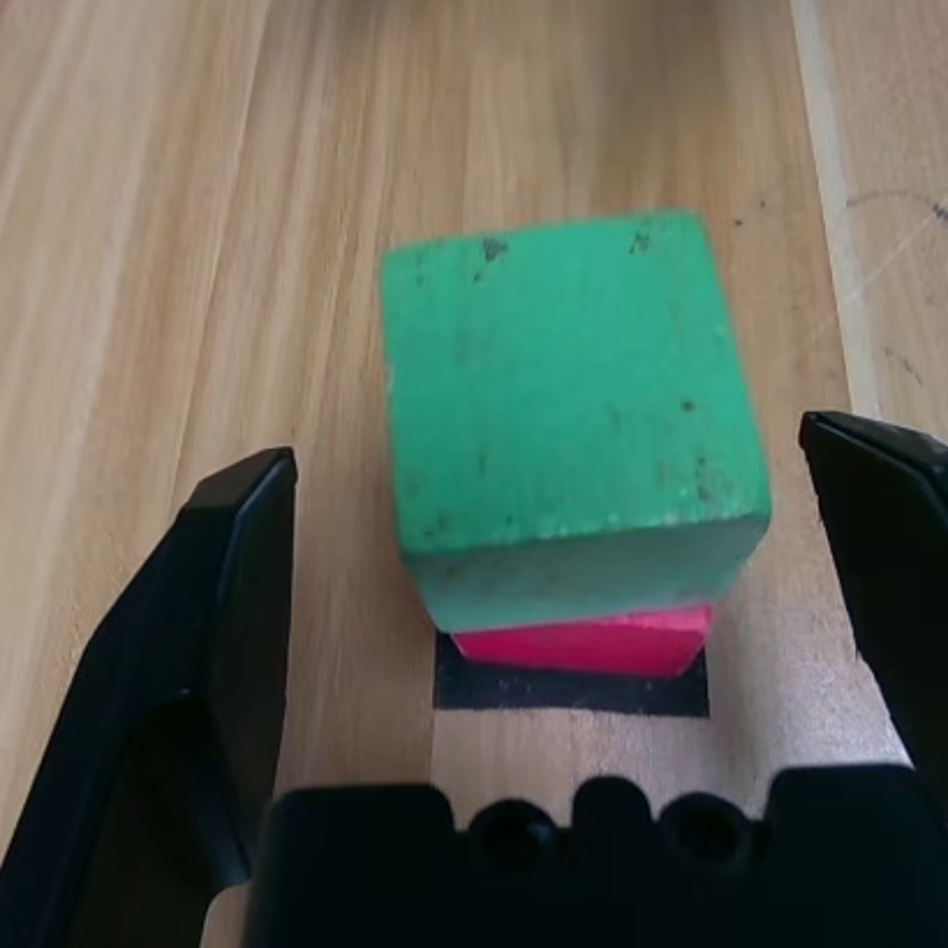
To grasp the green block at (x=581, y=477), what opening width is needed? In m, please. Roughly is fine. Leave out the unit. 0.04
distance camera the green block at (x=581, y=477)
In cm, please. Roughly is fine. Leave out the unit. 10
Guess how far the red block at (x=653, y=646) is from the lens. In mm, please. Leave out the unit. 140
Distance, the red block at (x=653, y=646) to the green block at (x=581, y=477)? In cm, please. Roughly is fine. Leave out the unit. 5
